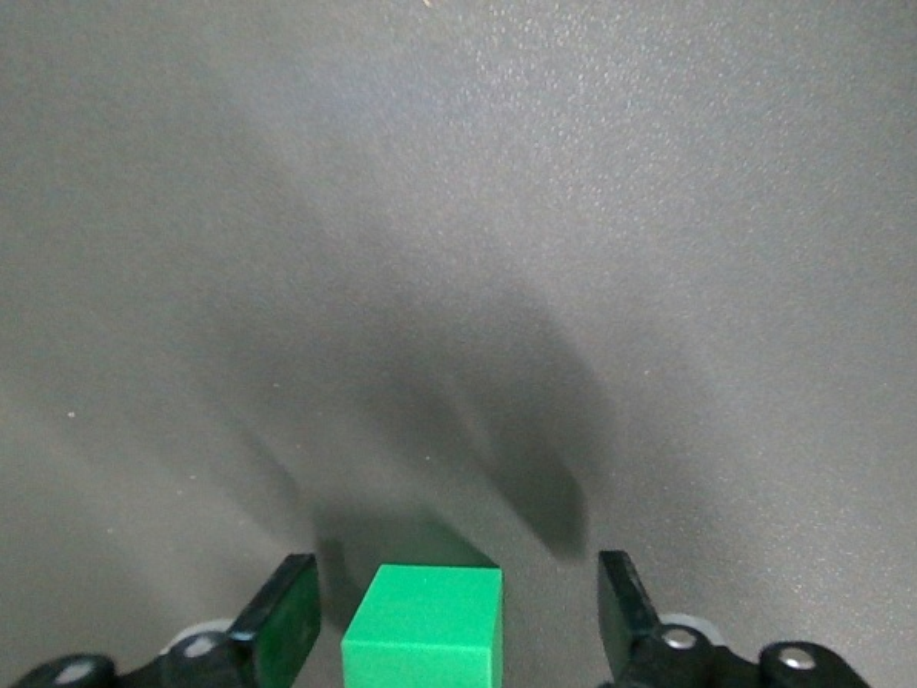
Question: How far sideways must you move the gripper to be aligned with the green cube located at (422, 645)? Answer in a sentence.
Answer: Laterally, the green cube located at (422, 645) lies away from the gripper tips by 0.7 cm to the left.

